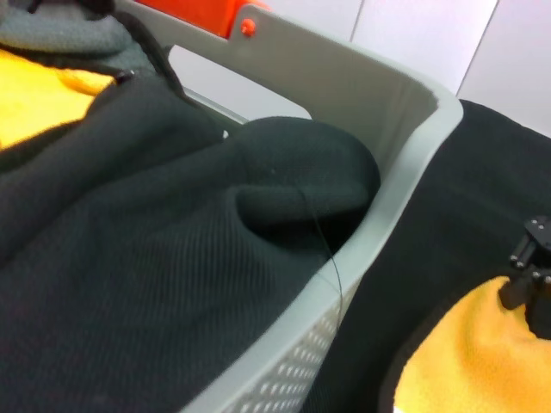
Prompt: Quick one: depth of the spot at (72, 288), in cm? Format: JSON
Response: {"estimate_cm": 10.7}

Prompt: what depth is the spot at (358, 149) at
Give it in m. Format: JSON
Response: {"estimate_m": 0.201}

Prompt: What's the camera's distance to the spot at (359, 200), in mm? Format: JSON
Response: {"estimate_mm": 175}

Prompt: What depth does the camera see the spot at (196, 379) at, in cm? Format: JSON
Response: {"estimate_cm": 10.8}

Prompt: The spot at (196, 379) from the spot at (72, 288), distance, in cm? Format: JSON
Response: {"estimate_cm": 3.1}

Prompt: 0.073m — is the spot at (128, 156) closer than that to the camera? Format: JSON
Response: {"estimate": false}

